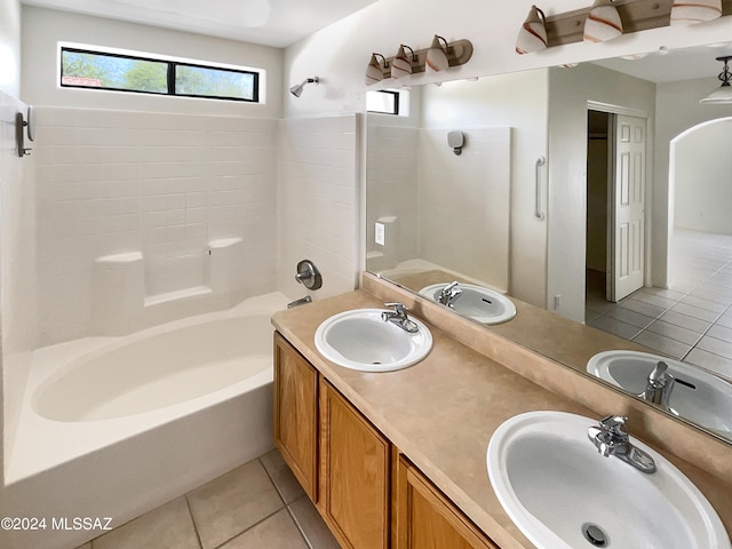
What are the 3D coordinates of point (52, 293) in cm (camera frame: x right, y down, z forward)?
(-186, 11, 242)

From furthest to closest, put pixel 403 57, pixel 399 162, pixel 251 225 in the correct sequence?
pixel 251 225
pixel 399 162
pixel 403 57

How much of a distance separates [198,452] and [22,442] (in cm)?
70

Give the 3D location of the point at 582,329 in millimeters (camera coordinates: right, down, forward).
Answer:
(738, 189, 1390)

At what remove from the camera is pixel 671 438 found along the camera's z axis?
1086 millimetres

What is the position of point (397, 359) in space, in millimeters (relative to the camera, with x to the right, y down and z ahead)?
(145, 393, 1881)

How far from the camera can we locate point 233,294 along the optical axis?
3.13m

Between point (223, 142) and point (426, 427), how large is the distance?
2.49 meters

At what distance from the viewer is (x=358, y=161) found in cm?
231

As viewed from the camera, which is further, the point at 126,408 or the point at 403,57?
the point at 126,408

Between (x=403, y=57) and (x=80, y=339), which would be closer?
(x=403, y=57)

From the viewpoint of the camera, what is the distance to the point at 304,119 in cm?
275

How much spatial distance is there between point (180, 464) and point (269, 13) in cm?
240

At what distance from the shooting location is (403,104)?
202 cm

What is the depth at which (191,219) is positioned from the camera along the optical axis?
2.86m

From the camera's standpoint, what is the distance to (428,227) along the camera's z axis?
201 centimetres

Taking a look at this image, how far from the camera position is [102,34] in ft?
7.78

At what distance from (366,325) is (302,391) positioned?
447mm

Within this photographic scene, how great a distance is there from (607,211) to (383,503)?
3.90 ft

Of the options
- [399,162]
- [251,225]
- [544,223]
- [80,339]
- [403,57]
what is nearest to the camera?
[544,223]

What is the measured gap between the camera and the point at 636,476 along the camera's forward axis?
3.28ft

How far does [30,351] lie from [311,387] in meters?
1.69
